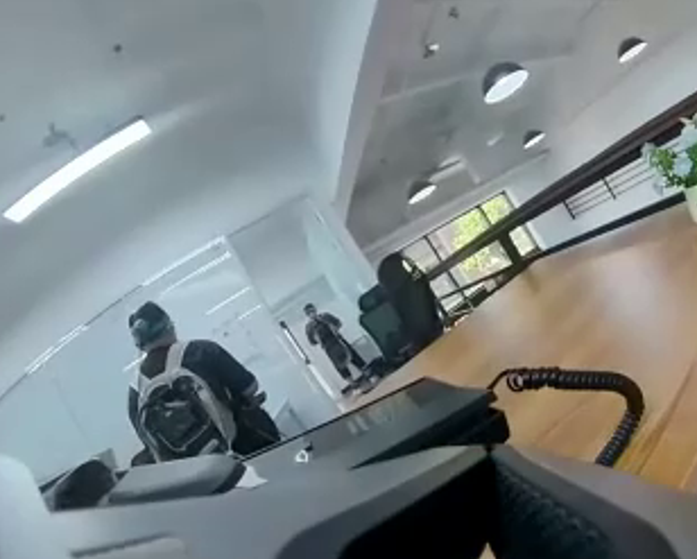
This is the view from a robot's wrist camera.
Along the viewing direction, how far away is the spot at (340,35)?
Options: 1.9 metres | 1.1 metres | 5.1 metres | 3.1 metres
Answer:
1.9 metres
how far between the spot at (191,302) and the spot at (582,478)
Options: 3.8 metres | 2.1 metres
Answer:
3.8 metres
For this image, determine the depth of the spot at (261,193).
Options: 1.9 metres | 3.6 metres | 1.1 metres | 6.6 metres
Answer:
3.6 metres
